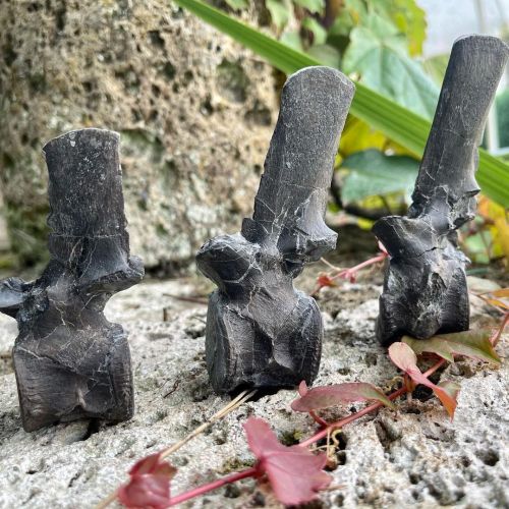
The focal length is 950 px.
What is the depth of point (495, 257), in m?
0.457
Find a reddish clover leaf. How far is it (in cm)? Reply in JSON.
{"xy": [337, 396], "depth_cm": 26.2}
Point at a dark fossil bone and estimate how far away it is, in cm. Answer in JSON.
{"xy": [279, 247], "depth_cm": 29.2}
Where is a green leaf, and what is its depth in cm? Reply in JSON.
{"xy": [390, 66], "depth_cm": 47.9}
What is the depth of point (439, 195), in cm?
31.4
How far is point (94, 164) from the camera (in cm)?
26.8
